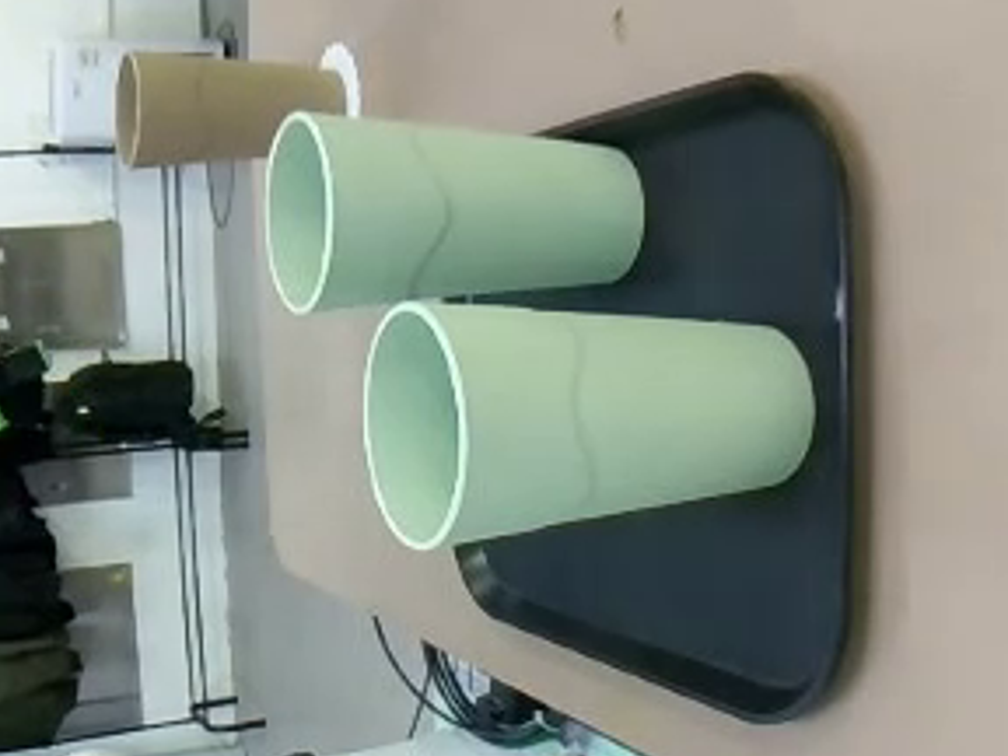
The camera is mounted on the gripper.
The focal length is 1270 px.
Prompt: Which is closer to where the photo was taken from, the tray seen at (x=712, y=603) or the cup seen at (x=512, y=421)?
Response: cup

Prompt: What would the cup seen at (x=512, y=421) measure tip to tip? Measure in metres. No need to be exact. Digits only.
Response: 0.17

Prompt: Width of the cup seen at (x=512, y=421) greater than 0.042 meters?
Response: yes

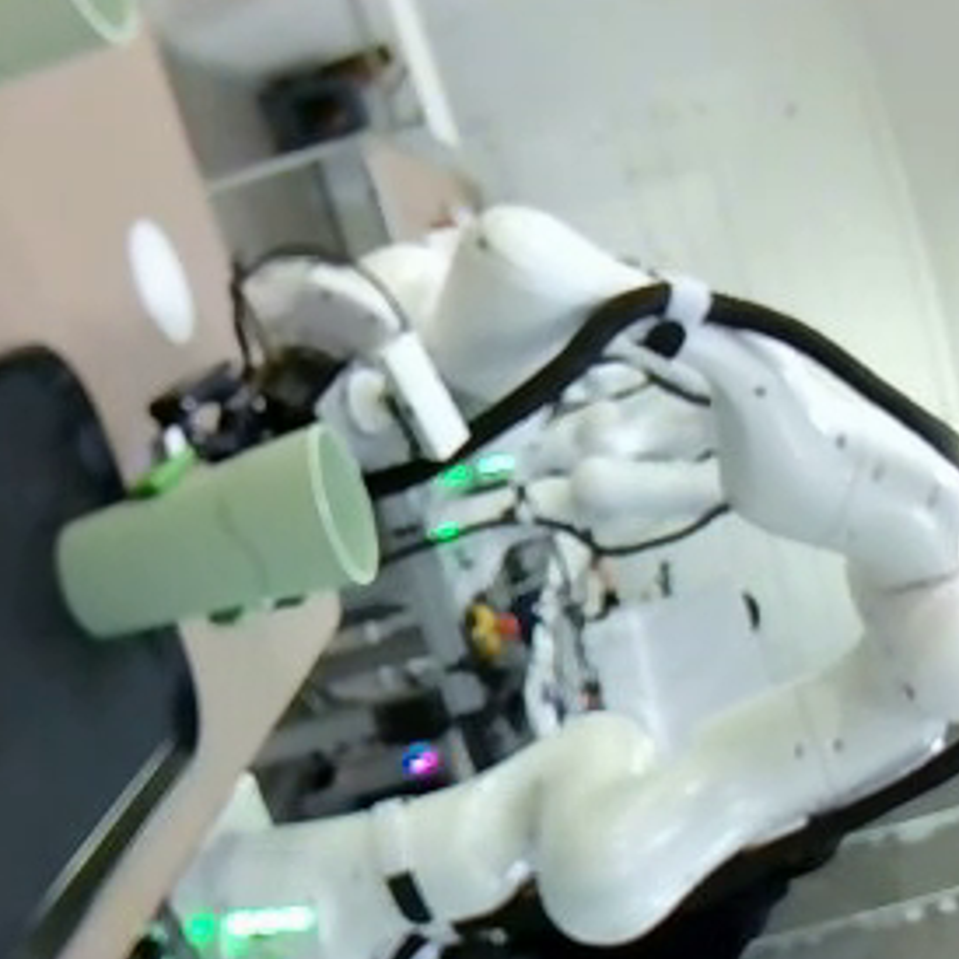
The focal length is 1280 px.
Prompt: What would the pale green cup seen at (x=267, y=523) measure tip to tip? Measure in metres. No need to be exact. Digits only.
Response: 0.18

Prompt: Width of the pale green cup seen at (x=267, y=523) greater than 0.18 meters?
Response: no

